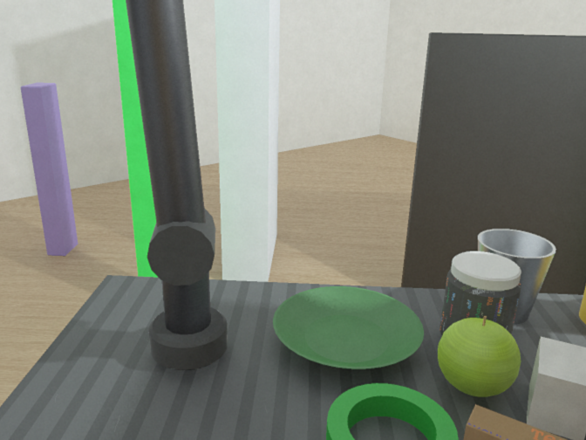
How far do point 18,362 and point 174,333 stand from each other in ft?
4.127

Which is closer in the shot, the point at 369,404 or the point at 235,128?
the point at 369,404

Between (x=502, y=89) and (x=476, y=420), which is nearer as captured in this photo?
(x=476, y=420)

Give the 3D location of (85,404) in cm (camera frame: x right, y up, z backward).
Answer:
(-19.9, -17.7, -50.0)

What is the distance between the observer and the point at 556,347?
508 millimetres

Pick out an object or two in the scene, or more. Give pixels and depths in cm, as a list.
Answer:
- plate [348, 327]: 63.0 cm
- jar [481, 290]: 56.3 cm
- block [562, 388]: 46.4 cm

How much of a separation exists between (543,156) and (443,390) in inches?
55.23

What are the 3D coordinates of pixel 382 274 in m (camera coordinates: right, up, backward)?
(0.367, -0.224, -2.155)

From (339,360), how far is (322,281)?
1521 millimetres

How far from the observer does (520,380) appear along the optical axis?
55.2 centimetres

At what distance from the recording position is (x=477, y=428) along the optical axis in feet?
1.208

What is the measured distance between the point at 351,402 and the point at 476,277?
19.5 cm

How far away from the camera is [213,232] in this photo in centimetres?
54.4

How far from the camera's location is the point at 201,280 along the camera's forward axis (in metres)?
0.540

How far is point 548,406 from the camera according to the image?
475 mm

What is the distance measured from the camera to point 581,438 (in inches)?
18.57

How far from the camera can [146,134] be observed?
0.483 meters

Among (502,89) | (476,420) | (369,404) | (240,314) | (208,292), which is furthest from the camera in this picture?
(502,89)
